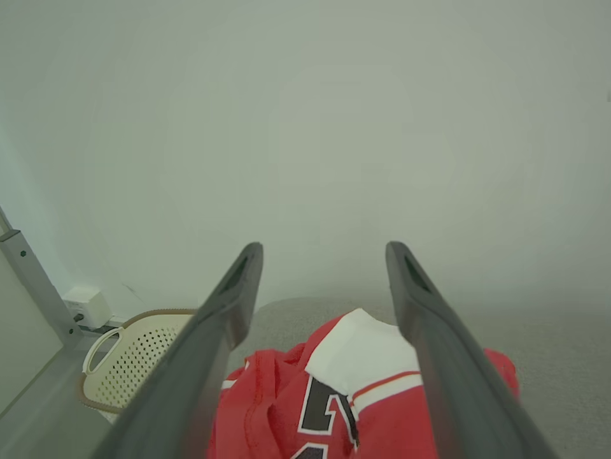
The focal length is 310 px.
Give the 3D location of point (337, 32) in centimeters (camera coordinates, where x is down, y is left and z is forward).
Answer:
(-23.7, -3.8, 36.3)

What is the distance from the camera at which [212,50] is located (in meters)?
0.407

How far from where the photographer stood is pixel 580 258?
414 millimetres

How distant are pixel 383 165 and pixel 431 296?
36.7cm

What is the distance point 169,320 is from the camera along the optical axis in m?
0.646

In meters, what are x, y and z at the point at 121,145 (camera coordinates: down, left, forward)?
(-0.137, 0.300, 0.507)

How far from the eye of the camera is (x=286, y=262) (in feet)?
1.751

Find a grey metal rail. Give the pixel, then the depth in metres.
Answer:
(34,286), 0.664 metres

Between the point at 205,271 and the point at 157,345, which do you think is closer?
the point at 205,271

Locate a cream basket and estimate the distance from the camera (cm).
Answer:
(129, 364), 64.9 cm

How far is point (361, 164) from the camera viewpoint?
42.9cm

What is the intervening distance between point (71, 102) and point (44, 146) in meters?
0.118

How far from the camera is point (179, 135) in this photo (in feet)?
1.558

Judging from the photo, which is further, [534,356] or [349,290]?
[349,290]

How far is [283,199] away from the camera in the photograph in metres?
0.482

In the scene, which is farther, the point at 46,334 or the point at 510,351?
the point at 46,334

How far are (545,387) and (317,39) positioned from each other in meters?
0.436

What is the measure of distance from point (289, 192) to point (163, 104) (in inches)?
8.93

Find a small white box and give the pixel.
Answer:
[87, 305]

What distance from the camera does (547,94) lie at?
33.8cm
